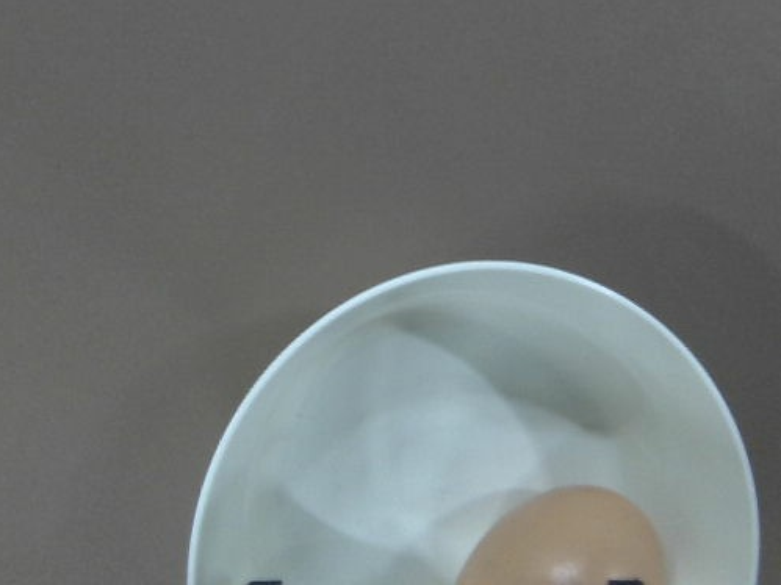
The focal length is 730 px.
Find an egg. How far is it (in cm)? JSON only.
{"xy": [562, 541], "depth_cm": 16.4}
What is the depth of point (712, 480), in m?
0.159
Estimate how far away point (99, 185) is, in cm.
18.2
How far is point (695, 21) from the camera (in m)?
0.208
